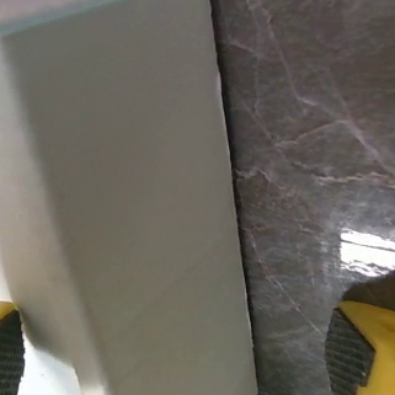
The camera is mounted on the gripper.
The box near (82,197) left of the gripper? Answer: Yes
